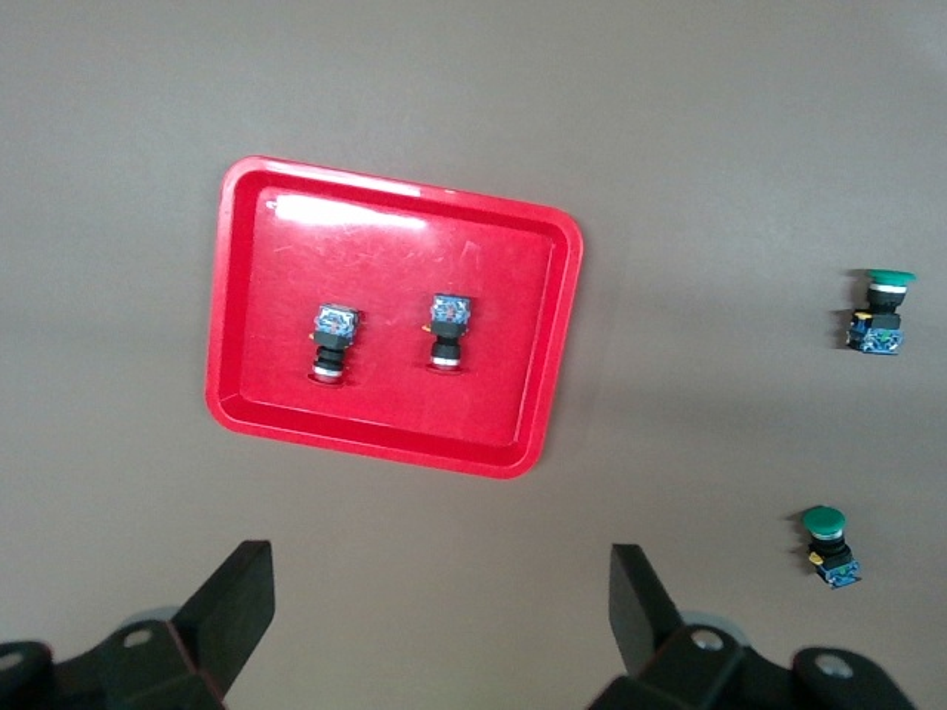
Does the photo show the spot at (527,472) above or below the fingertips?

In the photo, the spot at (527,472) is above the fingertips.

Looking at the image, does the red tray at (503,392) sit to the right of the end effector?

Yes.

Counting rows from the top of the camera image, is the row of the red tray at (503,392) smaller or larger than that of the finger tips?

The row number is smaller for the red tray at (503,392).

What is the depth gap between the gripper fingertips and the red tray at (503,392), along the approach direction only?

41.9cm more.

